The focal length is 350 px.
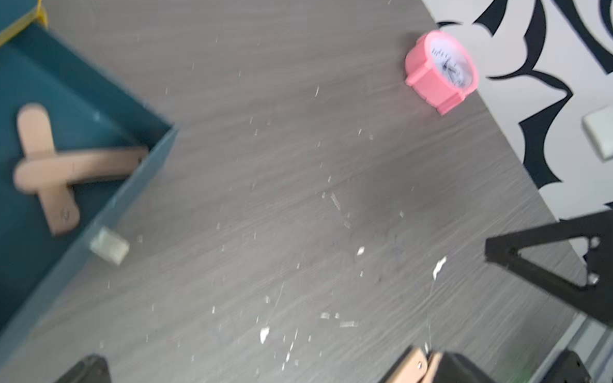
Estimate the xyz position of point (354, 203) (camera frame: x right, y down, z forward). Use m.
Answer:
(0.053, 0.012, 0.407)

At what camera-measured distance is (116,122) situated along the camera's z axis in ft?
0.95

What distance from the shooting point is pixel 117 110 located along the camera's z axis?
0.903 feet

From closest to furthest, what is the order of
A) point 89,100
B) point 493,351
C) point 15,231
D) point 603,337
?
point 15,231 → point 89,100 → point 493,351 → point 603,337

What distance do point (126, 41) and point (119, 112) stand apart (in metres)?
0.10

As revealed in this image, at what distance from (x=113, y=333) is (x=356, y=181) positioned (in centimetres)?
28.9

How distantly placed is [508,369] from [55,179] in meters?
0.50

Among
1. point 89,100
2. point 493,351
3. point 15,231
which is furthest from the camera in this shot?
point 493,351

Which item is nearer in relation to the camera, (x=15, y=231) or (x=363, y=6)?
(x=15, y=231)

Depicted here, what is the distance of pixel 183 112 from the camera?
335 millimetres

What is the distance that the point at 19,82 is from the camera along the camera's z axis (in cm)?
26.2

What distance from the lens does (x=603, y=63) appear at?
0.56 metres

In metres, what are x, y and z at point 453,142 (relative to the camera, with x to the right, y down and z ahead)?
(0.214, -0.070, 0.543)

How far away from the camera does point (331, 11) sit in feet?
1.68

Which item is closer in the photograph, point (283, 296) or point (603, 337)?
point (283, 296)

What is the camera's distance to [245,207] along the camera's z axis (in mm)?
335

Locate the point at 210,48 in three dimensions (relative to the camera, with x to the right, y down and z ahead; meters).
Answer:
(-0.110, -0.153, 0.379)

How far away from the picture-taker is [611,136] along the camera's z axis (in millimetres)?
257

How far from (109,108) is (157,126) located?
0.05 meters

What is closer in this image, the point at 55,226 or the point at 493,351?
the point at 55,226

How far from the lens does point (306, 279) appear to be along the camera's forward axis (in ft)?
1.13

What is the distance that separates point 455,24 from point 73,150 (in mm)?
671

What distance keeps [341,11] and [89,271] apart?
1.536 feet
